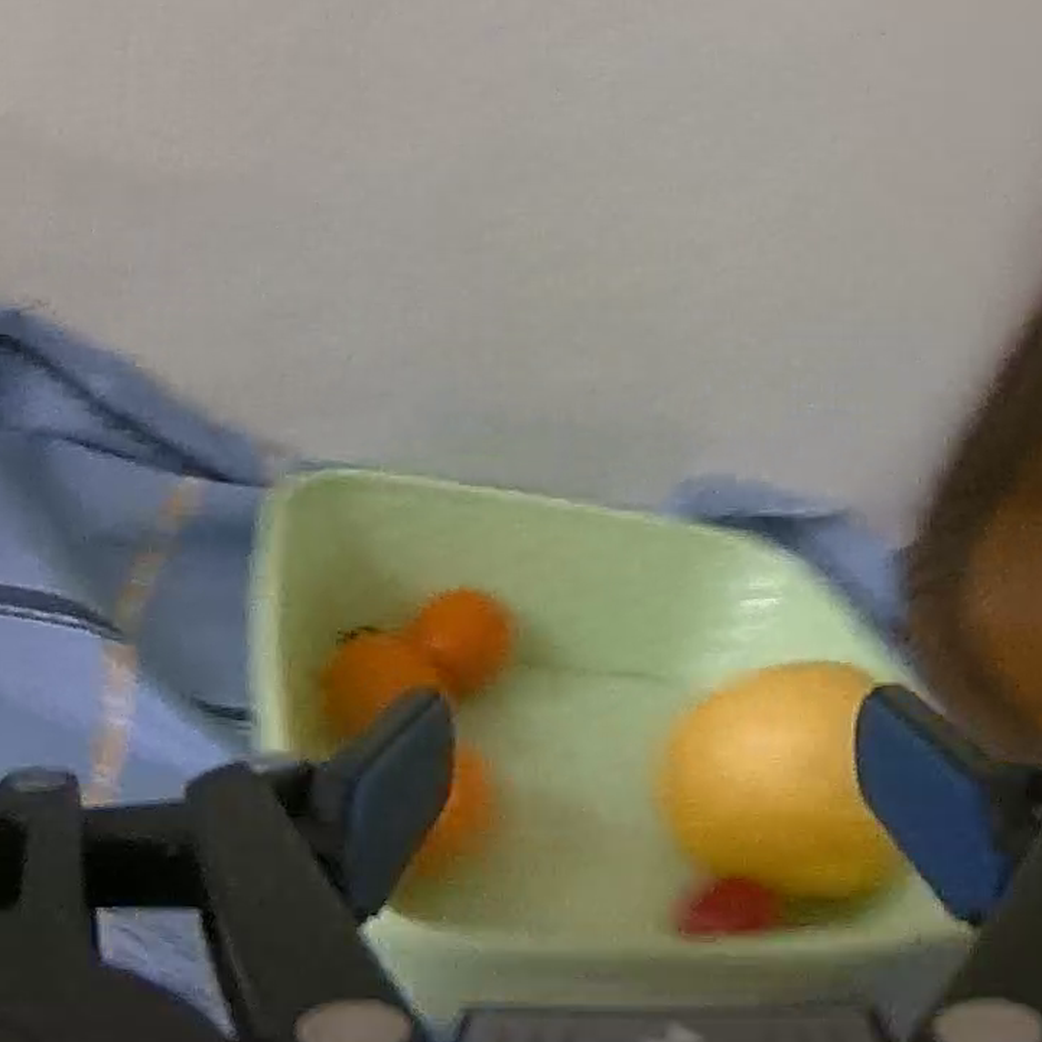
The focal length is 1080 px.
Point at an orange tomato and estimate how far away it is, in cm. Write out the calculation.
Position in the image: (463, 629)
Edges: (435, 596), (498, 671)
Size in pixels = sqrt((498 - 435)^2 + (671 - 596)^2) = 98 px
Real size: about 2.7 cm
Distance = focal length * real size / size in pixels = 1080 * 2.7 / 98 = 29.8 cm
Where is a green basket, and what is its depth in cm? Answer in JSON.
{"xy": [640, 616], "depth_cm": 33.4}
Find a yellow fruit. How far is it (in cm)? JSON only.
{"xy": [759, 793], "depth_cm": 23.4}
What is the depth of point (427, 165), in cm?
32.0
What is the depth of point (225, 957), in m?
0.067
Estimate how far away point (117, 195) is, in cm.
29.1
